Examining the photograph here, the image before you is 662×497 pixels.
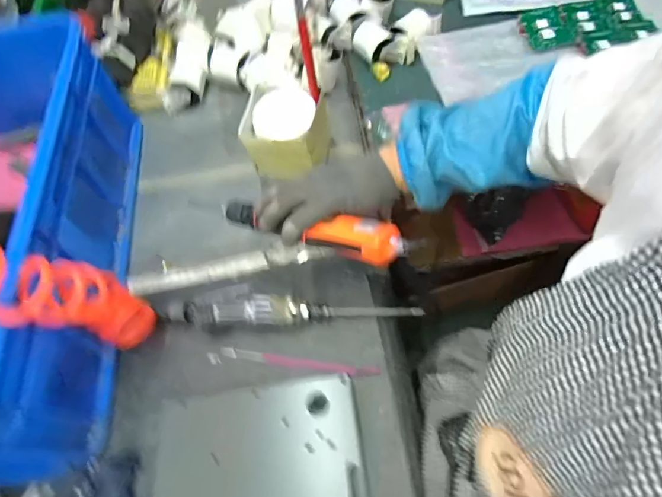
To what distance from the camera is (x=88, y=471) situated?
1.559 ft

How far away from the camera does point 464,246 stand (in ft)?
3.360

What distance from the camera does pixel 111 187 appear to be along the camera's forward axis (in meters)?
0.647

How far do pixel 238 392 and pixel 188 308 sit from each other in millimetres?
130

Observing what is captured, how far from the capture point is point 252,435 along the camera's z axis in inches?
19.19

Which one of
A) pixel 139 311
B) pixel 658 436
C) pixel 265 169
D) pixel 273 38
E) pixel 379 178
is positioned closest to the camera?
pixel 658 436

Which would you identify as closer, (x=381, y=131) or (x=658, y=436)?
(x=658, y=436)

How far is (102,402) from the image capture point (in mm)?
526

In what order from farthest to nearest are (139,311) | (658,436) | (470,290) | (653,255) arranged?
(470,290) → (139,311) → (653,255) → (658,436)

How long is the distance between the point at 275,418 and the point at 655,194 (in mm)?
432

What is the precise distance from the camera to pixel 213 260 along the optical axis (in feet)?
2.039

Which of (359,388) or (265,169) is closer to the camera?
(359,388)

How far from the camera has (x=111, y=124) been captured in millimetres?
670

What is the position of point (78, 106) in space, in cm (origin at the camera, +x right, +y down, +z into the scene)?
(-36.0, -20.3, 59.6)

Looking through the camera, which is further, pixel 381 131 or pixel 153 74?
pixel 153 74

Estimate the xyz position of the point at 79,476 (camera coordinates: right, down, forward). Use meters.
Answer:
(-0.281, 0.255, 0.470)

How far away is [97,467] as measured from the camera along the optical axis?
0.480 m

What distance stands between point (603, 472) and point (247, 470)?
38.9cm

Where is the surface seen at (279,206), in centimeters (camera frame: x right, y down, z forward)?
(-5.7, -4.7, 46.1)

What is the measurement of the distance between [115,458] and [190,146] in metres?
0.529

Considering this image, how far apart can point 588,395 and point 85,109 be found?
691 mm

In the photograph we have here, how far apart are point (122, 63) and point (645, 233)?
2.719 feet

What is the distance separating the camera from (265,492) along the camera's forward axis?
0.456 m
